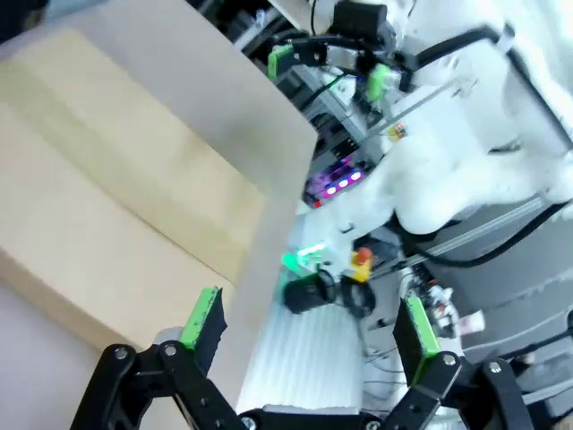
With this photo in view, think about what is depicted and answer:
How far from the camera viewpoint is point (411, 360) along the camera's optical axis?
0.354 feet

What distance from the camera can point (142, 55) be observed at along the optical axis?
1.656ft

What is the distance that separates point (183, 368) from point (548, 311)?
2770mm

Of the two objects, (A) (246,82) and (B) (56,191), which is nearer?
(B) (56,191)

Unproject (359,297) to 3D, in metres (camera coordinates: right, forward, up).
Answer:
(0.215, 0.927, -0.231)

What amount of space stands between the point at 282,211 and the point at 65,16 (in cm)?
56.2

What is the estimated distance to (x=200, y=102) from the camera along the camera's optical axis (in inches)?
22.51

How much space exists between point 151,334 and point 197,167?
192 mm

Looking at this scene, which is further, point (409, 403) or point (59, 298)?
point (59, 298)

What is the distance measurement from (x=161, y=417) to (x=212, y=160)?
12.04 inches

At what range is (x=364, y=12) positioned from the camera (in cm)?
28.1

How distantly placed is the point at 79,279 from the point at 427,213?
59.7 cm

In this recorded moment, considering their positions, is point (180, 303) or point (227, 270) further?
point (227, 270)

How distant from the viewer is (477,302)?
2389mm

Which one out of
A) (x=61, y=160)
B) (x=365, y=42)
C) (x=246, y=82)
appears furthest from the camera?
(x=246, y=82)

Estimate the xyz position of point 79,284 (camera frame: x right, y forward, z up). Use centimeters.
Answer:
(-15.6, 20.6, -4.9)

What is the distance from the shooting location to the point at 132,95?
1.060 ft

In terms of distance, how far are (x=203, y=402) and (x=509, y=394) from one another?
0.285 ft

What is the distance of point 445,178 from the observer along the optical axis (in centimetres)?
60.9

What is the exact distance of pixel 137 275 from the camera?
0.248 m

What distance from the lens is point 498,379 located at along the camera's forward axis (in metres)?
0.076

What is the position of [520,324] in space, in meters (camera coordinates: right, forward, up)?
(1.818, 1.972, -0.817)

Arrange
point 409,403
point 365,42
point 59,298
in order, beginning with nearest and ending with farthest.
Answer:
point 409,403, point 59,298, point 365,42
